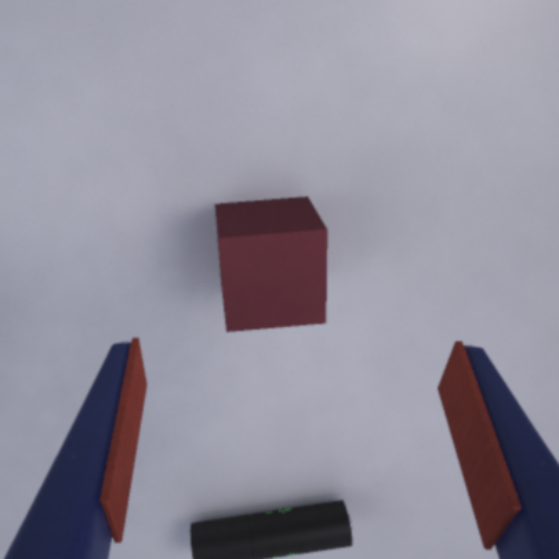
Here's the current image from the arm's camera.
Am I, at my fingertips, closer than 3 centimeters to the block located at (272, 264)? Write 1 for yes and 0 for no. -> 0
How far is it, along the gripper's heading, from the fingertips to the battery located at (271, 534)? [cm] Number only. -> 2.6
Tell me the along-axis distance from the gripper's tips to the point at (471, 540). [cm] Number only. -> 4.1
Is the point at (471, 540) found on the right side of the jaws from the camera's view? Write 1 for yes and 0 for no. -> 1
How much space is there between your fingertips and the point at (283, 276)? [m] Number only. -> 0.050
